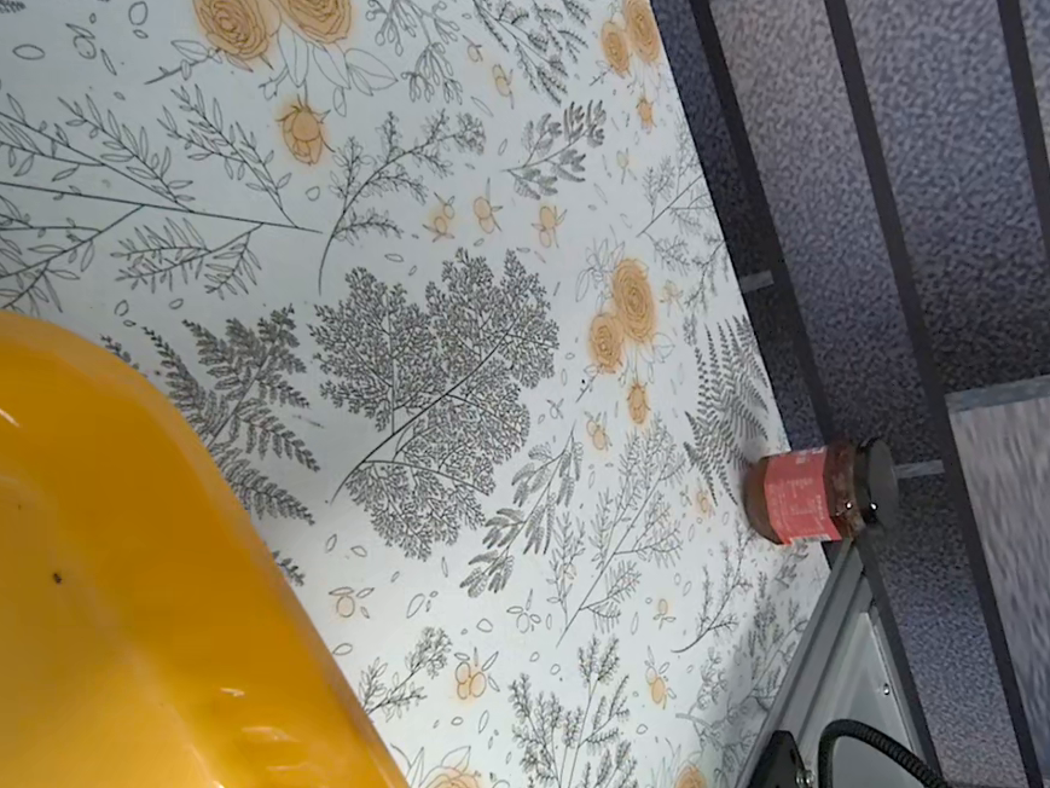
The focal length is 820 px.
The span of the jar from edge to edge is 5.3 centimeters.
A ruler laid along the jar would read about 9.0 centimeters.
